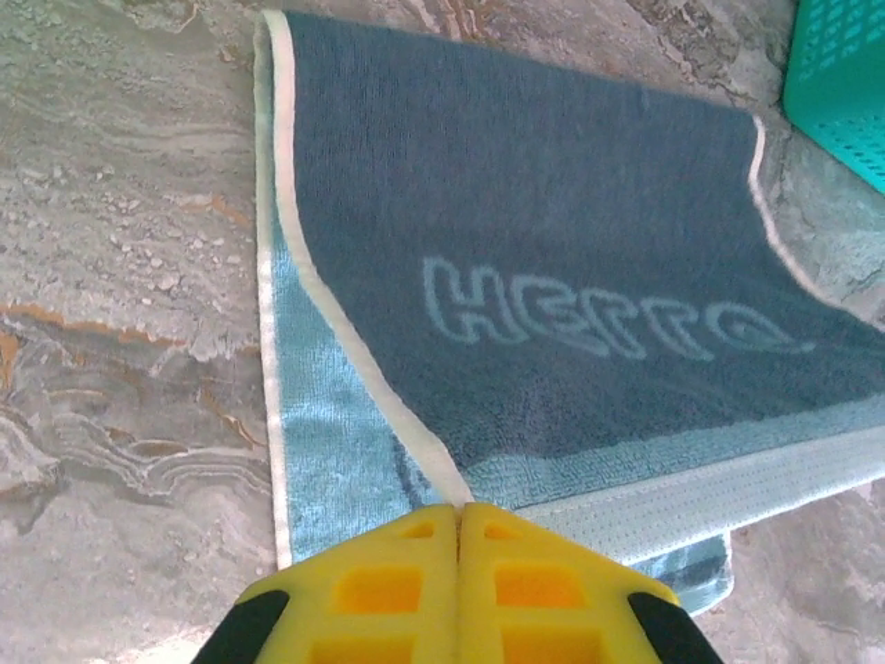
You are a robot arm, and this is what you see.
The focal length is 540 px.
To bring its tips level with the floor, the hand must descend 5in.
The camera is 8in above the floor.
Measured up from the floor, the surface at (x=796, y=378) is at 3in.
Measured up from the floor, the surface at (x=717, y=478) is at 5in.
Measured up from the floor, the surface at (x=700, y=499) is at 5in.
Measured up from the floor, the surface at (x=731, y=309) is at 2in.
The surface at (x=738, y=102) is 0in above the floor.
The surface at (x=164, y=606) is 0in above the floor.
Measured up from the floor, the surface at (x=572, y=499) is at 4in.
